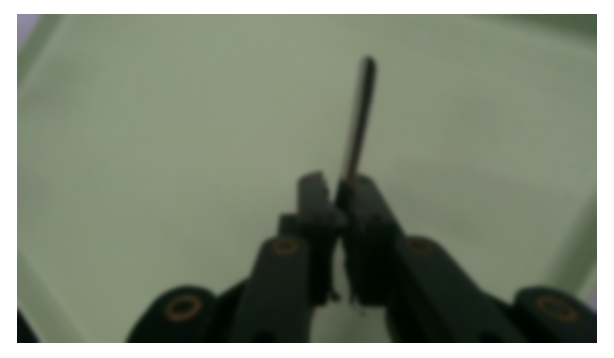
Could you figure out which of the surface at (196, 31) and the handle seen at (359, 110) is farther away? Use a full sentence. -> Of the surface at (196, 31) and the handle seen at (359, 110), the one with the larger depth is the surface at (196, 31).
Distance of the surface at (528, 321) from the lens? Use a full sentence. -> From the lens, the surface at (528, 321) is about 2 inches away.
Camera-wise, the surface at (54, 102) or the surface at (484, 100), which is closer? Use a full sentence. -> Looking at the surface at (54, 102) and the surface at (484, 100), the camera sits closer to the surface at (484, 100).
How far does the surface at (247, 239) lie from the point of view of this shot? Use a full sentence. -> The depth of the surface at (247, 239) is 6 inches.
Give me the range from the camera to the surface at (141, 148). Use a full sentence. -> The surface at (141, 148) lies at roughly 8 inches from the camera.
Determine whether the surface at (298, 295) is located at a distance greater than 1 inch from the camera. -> Yes
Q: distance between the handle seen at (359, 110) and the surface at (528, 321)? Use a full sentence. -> The actual distance between the handle seen at (359, 110) and the surface at (528, 321) is close to 4 inches.
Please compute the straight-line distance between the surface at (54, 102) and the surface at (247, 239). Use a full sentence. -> The real-world distance between the surface at (54, 102) and the surface at (247, 239) is approximately 8 inches.
